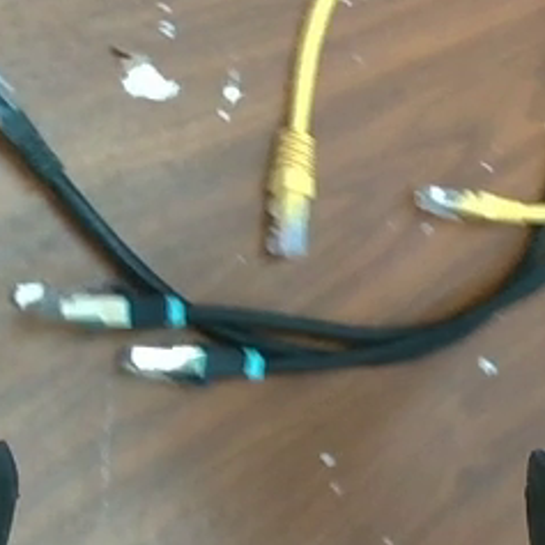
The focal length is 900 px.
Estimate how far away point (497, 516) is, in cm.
36.5
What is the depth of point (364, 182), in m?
0.334
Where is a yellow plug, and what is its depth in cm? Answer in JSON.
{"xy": [293, 166], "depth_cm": 30.9}
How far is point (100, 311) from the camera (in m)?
0.261
